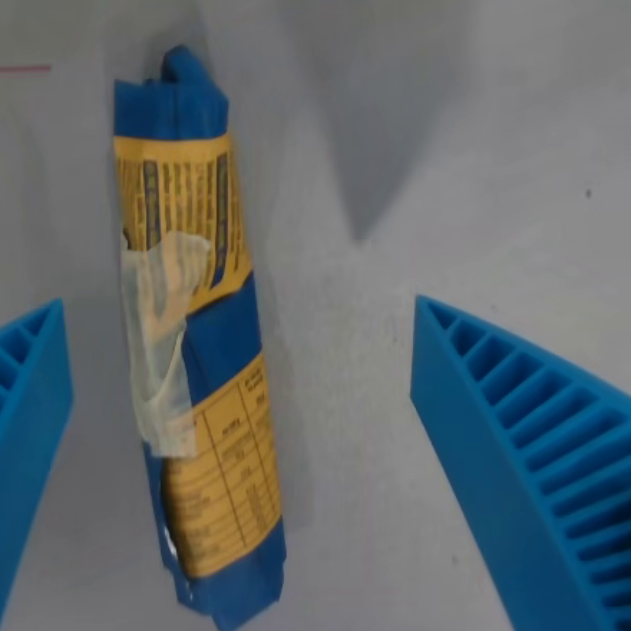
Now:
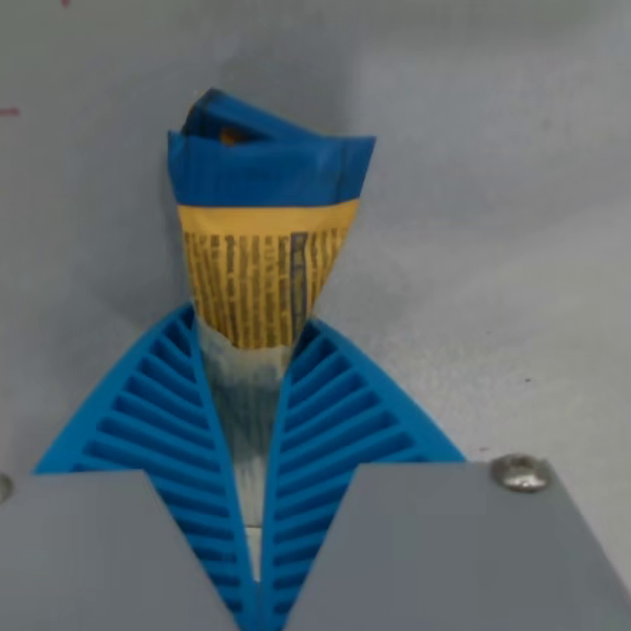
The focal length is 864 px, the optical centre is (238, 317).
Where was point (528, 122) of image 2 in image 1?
[490, 80]
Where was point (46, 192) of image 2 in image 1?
[73, 142]
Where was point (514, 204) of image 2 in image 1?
[479, 152]
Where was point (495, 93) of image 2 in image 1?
[462, 55]
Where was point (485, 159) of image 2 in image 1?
[453, 113]
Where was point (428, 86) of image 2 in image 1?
[403, 48]
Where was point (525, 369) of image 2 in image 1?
[490, 300]
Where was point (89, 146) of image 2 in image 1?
[111, 101]
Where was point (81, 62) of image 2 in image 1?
[104, 27]
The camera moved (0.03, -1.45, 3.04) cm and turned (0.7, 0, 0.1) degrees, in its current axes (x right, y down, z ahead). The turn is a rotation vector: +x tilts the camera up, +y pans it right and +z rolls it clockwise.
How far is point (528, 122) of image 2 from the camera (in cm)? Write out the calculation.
Match in image 1: (490, 80)
Lens distortion: small
With the camera's turn undone = (490, 80) rotated by (-0.7, 0, -0.1) degrees = (489, 91)
Disparity in x = 489 - 528 = -39 px
Pixels from centre = 489 - 238 = 251 px
Depth = (focal length · move right - pixels from centre · move ahead) / disparity = (864 · 0.03 - 251 · 3.04) / (-39) = (25.92 - 763.04) / (-39) = -737.12 / (-39) = 18.9 cm
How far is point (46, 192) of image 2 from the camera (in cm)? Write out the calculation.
Match in image 1: (73, 142)
Lens distortion: small
With the camera's turn undone = (73, 142) rotated by (-0.7, 0, -0.1) degrees = (73, 153)
Disparity in y = 153 - 192 = -39 px
Pixels from centre = 153 - 317 = -164 px
Depth = (focal length · move down - pixels from centre · move ahead) / disparity = (864 · (-1.45) - (-164) · 3.04) / (-39) = (-1252.8 - (-498.56)) / (-39) = -754.24 / (-39) = 19.3 cm
